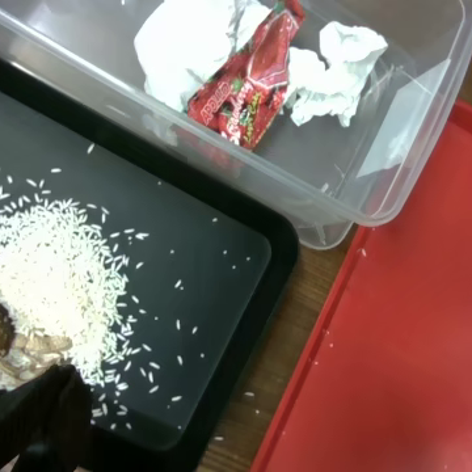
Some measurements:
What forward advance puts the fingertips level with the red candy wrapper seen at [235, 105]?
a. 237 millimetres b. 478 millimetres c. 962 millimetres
a.
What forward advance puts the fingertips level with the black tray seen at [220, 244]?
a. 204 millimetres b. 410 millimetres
a.
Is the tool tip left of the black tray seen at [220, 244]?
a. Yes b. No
b.
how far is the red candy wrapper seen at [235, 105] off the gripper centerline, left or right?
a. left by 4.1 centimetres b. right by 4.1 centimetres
a.
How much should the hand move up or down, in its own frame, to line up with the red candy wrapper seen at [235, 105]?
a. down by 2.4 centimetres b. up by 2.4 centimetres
b.
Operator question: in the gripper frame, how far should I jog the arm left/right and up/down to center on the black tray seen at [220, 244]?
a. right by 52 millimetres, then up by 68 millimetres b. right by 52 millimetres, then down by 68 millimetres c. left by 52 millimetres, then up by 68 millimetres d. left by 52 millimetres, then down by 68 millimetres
d.
